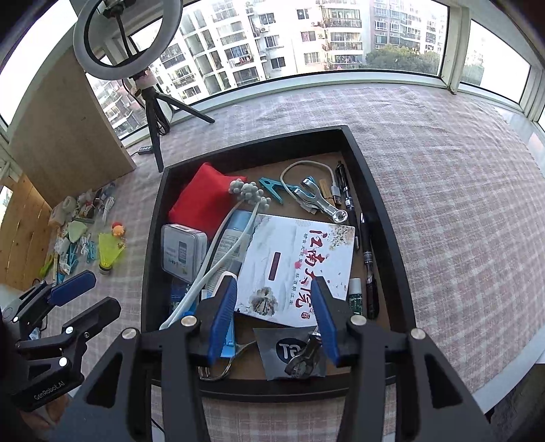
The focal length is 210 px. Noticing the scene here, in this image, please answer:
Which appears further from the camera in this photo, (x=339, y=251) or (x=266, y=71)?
(x=266, y=71)

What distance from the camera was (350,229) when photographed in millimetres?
227

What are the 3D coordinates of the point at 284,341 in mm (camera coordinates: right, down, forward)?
(12, 121, 198)

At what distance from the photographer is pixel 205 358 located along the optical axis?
0.201 feet

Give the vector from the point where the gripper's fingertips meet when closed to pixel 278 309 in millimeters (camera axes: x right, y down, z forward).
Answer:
(5, 49, 75)

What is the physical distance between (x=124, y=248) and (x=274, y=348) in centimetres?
33.2

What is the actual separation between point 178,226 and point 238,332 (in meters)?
0.159

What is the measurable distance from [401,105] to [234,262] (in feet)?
1.610

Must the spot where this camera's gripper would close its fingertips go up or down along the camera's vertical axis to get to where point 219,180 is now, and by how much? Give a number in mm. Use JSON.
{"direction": "up", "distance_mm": 101}

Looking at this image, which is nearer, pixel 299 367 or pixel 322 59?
pixel 299 367

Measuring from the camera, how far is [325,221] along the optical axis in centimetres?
27.3

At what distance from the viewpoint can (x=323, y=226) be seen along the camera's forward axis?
23.4 centimetres

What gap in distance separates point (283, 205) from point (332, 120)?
0.721 ft

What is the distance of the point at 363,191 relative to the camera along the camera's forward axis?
25.6 cm

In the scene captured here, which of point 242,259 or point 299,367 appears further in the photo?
point 242,259

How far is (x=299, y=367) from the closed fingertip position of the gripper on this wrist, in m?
0.111

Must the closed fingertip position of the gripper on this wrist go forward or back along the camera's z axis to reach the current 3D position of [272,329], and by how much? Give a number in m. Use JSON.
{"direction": "forward", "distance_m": 0.068}

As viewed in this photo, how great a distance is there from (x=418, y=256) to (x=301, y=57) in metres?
0.513

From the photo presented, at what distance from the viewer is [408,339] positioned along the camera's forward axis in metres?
0.061

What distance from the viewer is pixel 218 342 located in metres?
0.074

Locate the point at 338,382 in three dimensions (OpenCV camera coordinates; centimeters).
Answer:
(6.8, 16.3, 16.5)

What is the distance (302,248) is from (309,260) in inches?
0.65

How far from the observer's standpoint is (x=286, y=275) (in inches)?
8.59

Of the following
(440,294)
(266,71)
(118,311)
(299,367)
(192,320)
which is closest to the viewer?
(192,320)

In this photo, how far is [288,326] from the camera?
20.0 cm

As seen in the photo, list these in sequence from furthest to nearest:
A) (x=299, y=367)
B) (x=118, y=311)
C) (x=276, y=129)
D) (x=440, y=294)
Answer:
(x=276, y=129) → (x=440, y=294) → (x=299, y=367) → (x=118, y=311)

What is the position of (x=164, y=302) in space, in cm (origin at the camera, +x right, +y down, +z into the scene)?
(-15.4, 10.8, 25.4)
